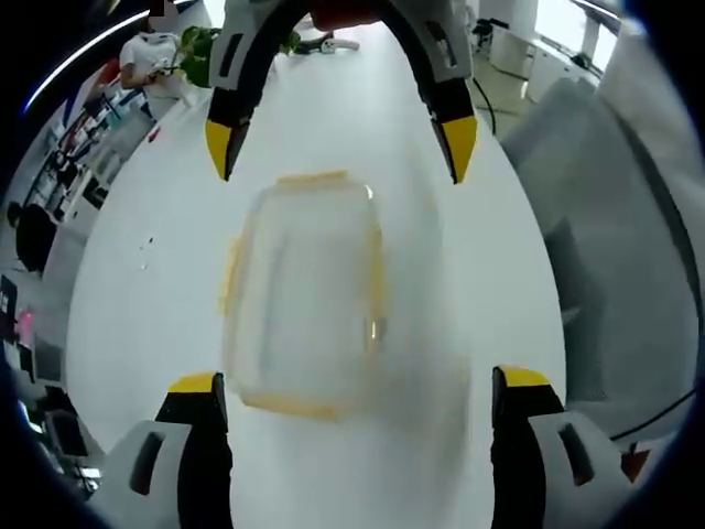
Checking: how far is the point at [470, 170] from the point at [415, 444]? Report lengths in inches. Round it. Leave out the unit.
13

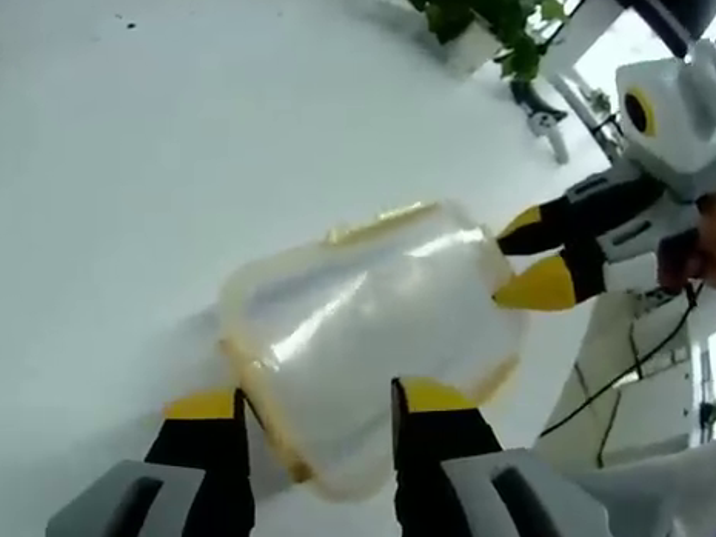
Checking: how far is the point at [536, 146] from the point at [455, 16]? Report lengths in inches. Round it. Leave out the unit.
13

